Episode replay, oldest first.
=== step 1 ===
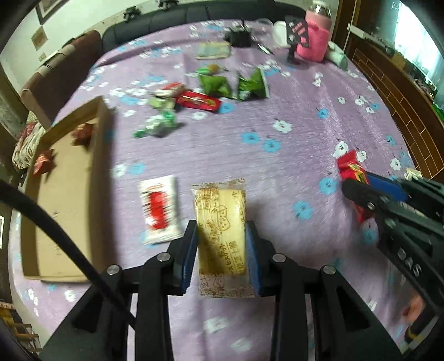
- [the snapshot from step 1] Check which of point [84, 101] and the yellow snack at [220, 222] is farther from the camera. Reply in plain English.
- Out of point [84, 101] and the yellow snack at [220, 222], the one further from the camera is point [84, 101].
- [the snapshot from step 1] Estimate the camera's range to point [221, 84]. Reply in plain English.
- The camera is separated from point [221, 84] by 0.252 m.
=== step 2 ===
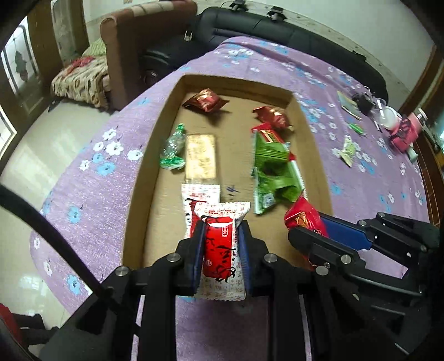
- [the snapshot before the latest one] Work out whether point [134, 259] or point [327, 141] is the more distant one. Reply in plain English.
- Looking at point [134, 259] and point [327, 141], the one further back is point [327, 141].
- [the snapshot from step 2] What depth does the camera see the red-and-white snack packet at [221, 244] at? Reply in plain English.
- The z-distance from the camera to the red-and-white snack packet at [221, 244] is 0.102 m.
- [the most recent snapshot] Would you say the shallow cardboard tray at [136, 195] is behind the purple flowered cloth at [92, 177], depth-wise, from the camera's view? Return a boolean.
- false
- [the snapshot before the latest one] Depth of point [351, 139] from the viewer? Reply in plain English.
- The picture puts point [351, 139] at a depth of 0.204 m.
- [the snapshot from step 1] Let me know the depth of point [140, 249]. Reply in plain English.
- Measured from the camera, point [140, 249] is 0.159 m away.
